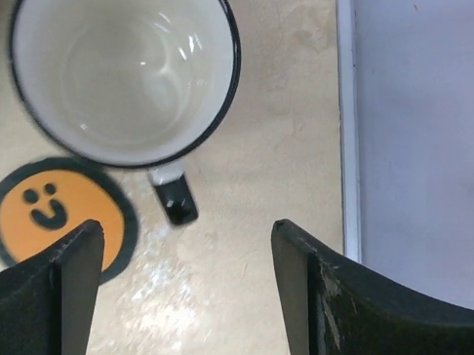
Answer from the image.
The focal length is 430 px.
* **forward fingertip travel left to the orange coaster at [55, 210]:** 6.6 cm
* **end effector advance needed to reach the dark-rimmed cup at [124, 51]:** 11.6 cm
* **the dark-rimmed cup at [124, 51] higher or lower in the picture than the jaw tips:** higher
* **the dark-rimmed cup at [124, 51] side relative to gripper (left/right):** left
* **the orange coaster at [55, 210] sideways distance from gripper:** 8.1 cm to the left
